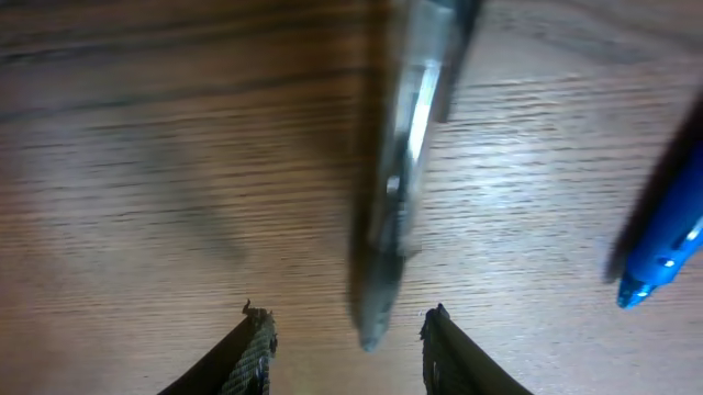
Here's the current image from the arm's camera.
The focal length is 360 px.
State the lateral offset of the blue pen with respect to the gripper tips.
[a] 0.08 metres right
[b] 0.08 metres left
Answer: [a] 0.08 metres right
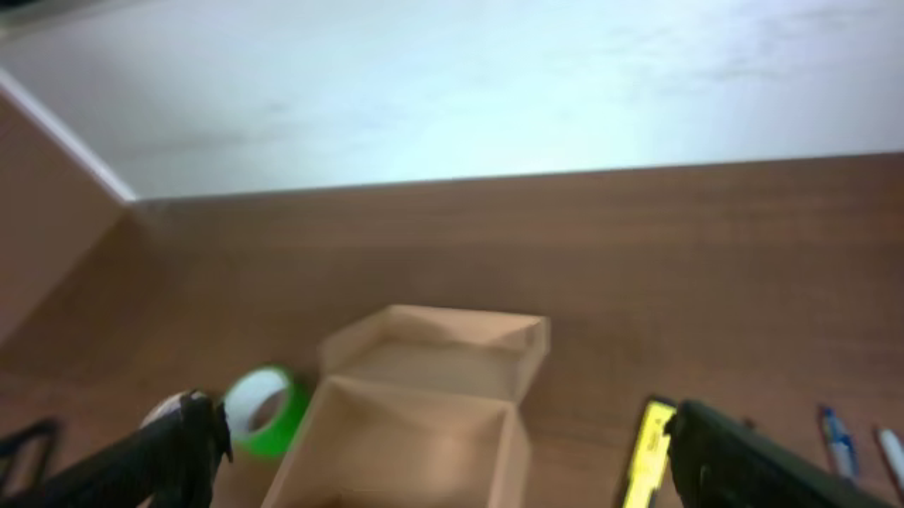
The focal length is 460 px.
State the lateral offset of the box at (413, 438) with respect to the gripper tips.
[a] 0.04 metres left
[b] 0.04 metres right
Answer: [a] 0.04 metres left
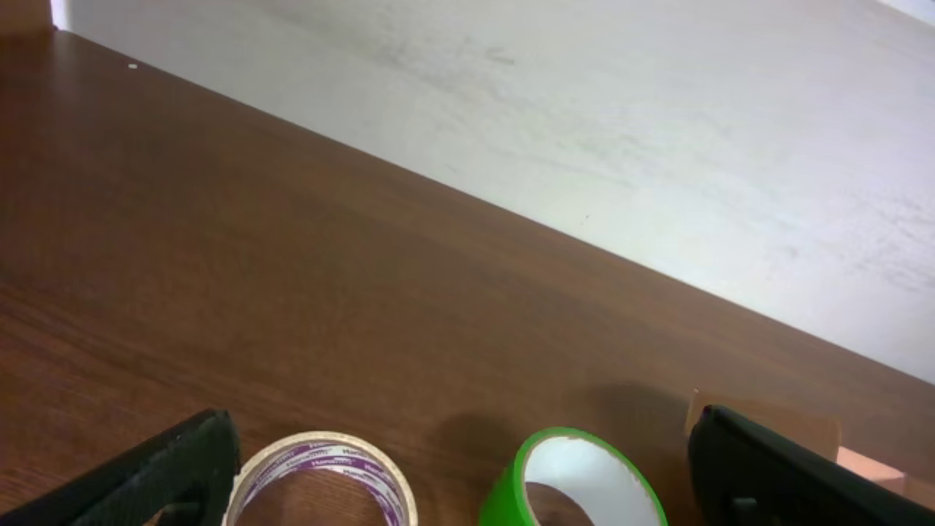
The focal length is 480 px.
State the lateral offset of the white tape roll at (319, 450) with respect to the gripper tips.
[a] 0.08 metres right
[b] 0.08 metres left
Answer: [b] 0.08 metres left
